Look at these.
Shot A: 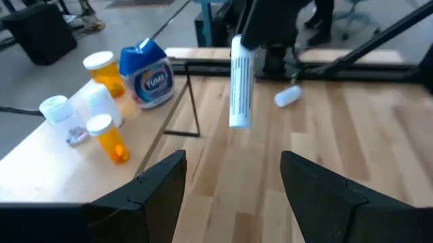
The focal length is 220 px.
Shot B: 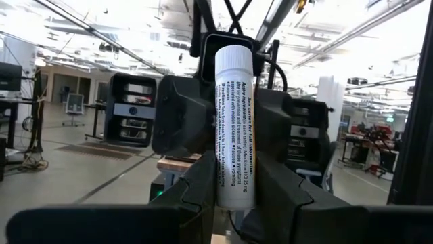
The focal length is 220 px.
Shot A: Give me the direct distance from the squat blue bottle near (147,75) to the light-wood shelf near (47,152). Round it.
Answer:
7 in
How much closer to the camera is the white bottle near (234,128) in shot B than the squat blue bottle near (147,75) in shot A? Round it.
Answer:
8 in
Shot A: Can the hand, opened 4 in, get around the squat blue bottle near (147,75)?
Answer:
yes
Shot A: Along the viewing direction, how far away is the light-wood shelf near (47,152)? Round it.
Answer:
11 in
